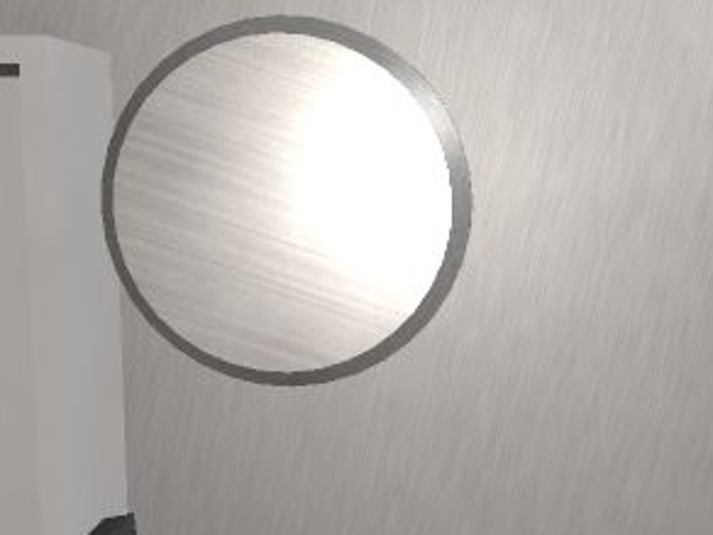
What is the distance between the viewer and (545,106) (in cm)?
26.6

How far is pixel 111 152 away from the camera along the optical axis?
17.4 cm

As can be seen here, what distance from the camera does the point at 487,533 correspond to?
287 millimetres

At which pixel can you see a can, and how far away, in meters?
[286,201], 0.168 meters

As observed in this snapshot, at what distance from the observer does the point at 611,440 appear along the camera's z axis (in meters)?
0.278

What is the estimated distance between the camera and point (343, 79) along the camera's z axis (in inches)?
6.45

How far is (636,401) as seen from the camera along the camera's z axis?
0.902 ft

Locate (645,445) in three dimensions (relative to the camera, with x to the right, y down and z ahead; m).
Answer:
(0.096, 0.059, 0.276)

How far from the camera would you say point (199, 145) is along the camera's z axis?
0.555ft

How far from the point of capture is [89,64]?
10.46 inches
